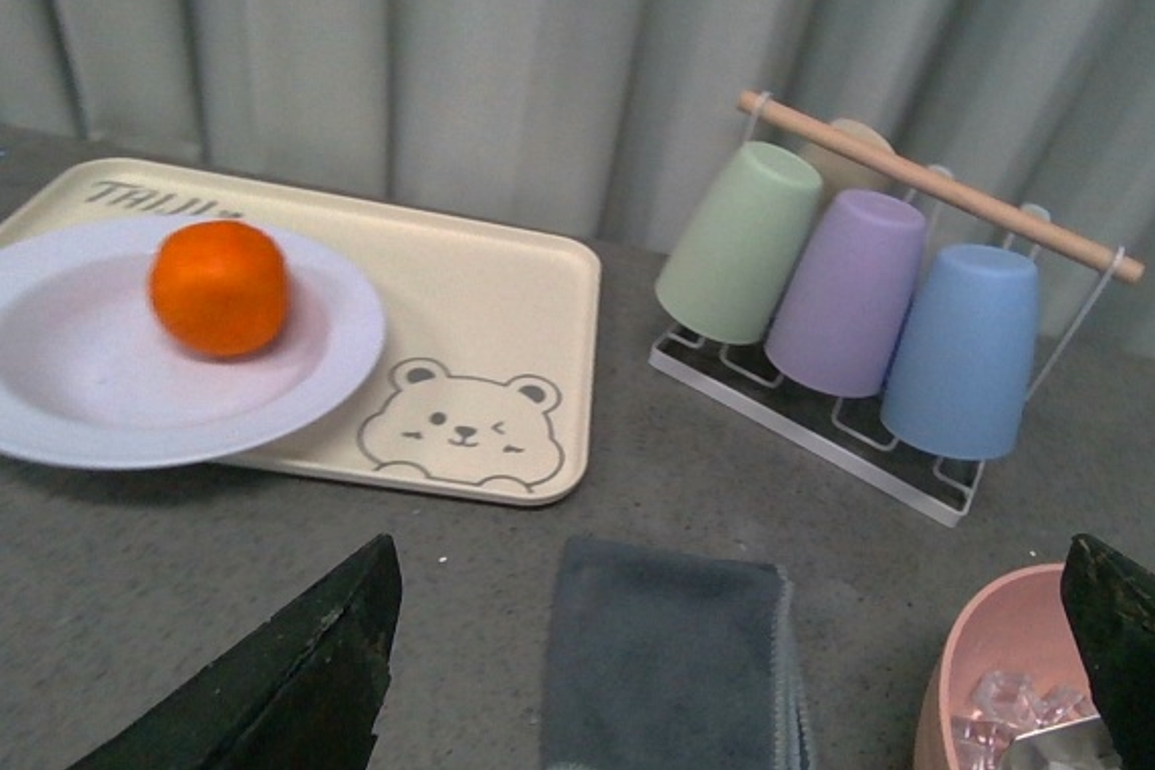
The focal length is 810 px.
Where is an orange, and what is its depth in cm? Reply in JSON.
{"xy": [219, 285], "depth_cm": 43.1}
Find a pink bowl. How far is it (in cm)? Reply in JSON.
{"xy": [1010, 732], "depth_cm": 34.4}
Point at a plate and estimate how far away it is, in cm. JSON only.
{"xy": [81, 389], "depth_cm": 43.7}
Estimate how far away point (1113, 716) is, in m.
0.090
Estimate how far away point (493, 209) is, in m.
0.663
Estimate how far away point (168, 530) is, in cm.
38.6
